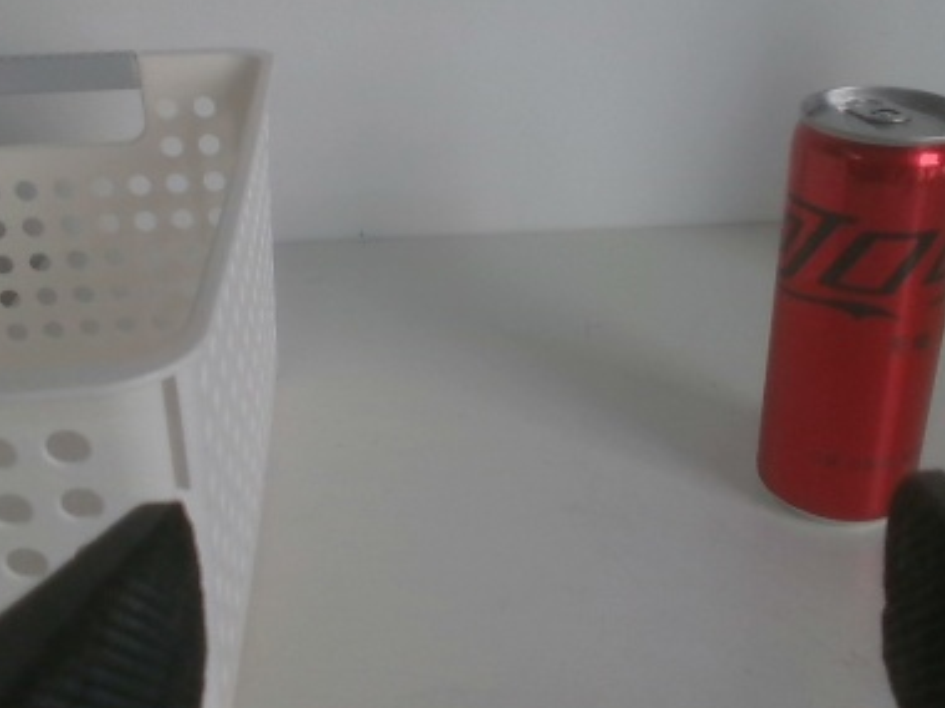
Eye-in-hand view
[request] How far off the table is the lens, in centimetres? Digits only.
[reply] 26.0
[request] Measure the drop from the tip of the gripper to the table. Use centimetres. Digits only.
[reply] 18.1
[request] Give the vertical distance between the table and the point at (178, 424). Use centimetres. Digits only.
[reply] 12.4
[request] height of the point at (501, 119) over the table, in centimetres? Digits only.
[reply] 7.2
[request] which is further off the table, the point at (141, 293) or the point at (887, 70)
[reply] point at (887, 70)
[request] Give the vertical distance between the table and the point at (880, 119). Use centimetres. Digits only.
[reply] 15.5
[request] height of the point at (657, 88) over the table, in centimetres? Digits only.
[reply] 8.6
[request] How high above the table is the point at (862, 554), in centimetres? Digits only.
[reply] 0.0
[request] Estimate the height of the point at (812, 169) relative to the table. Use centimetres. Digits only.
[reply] 14.1
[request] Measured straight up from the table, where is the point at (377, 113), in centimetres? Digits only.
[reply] 7.9
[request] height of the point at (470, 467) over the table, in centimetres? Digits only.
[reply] 0.0
